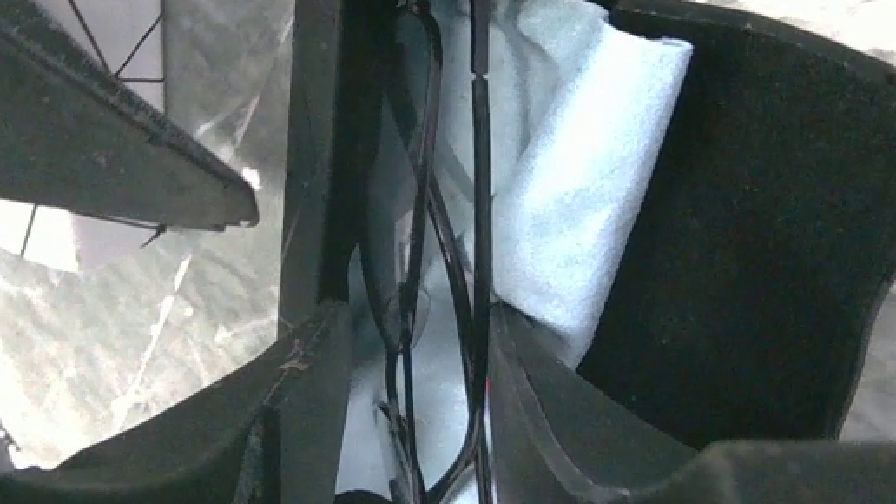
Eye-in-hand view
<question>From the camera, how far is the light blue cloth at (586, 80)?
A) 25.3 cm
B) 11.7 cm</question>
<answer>B</answer>
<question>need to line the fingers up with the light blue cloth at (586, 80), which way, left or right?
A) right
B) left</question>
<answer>A</answer>
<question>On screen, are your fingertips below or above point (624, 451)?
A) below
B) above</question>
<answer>B</answer>
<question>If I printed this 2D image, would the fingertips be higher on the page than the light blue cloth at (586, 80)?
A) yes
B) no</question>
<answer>B</answer>
